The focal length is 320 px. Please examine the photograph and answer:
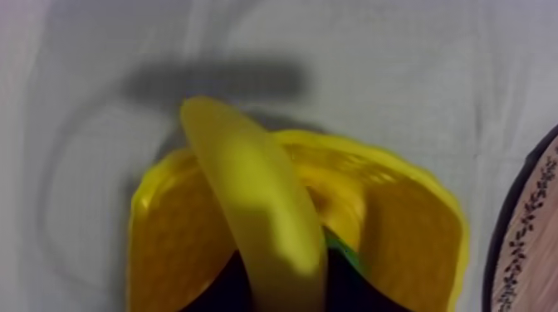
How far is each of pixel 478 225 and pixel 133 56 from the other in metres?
0.384

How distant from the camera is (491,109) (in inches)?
10.07

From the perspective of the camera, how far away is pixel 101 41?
12.01 inches

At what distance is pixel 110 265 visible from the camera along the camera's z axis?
304 mm

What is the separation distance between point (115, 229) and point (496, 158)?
0.391 metres

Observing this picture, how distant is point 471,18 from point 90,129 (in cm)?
41.5

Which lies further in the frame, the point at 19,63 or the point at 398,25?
the point at 19,63

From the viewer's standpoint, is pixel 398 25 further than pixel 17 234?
No

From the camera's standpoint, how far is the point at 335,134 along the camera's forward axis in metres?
0.273

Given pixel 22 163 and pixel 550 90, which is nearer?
pixel 550 90

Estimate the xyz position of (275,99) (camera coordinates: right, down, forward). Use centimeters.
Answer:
(-0.3, -5.2, 28.0)

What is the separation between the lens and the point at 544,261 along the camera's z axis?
0.235 metres

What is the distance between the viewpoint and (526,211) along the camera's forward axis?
236mm

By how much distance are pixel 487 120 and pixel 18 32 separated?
57.3 centimetres

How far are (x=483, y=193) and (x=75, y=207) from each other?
42.8 centimetres

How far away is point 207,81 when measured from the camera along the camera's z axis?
0.289 m

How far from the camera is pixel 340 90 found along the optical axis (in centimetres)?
27.4

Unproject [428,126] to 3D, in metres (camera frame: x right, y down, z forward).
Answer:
(0.135, -0.029, 0.265)

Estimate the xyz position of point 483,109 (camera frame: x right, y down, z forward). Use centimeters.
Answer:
(19.5, -4.7, 25.7)

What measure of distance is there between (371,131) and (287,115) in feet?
0.244

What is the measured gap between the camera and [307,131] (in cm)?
27.5
